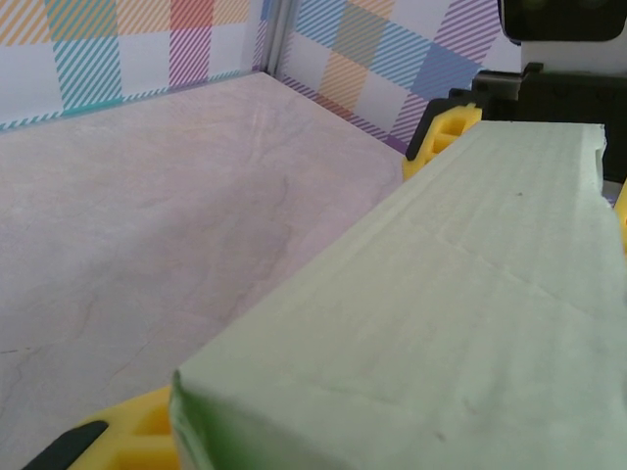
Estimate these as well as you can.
Tell which is farther away: the spot at (27, 372) or the spot at (88, 183).
The spot at (88, 183) is the more distant one.
What's the range from the camera to the spot at (118, 324)?
Estimated at 12.3 inches.
Estimate the distance from the camera to the spot at (488, 98).
Close to 7.0 inches.
